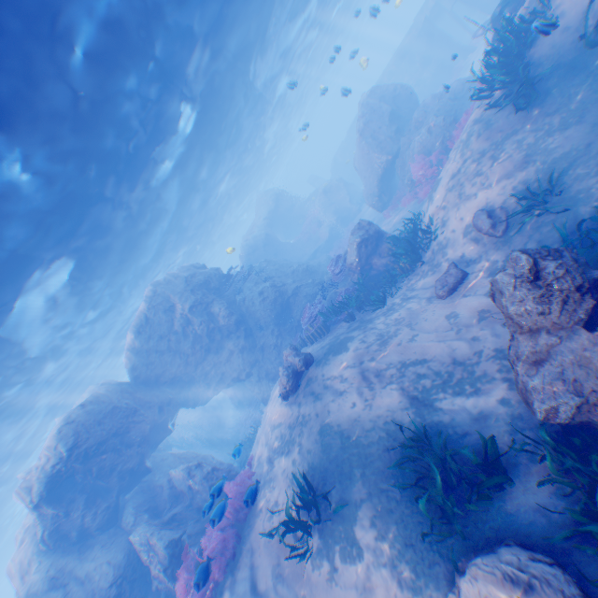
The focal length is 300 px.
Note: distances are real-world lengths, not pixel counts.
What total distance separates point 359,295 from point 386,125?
13930 mm

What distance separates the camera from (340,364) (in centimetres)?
958

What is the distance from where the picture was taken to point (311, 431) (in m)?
8.43

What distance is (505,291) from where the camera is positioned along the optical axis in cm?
503

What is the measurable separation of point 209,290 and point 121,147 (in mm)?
8038

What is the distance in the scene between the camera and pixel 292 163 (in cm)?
7962

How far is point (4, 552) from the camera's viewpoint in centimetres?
3700

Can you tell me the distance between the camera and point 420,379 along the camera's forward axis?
289 inches

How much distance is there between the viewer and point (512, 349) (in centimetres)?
518

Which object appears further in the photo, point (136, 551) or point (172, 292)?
point (172, 292)

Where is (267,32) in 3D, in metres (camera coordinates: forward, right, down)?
(17.91, -1.87, -15.98)

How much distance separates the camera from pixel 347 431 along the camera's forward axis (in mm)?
7582

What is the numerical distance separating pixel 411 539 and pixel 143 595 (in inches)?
395

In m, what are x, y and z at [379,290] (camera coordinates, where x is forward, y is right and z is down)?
(13.84, 3.74, -0.41)

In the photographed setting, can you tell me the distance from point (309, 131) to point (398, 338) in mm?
73367

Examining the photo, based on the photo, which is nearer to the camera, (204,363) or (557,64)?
(557,64)

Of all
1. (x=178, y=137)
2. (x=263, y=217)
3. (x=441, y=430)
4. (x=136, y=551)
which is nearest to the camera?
(x=441, y=430)

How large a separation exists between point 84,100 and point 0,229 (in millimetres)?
4664

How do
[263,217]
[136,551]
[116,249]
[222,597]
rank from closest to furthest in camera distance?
[222,597], [136,551], [116,249], [263,217]

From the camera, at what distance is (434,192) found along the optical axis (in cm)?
1165

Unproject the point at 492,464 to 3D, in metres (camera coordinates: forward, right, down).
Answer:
(4.67, 3.03, 2.59)

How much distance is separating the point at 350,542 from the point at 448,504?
2338 mm
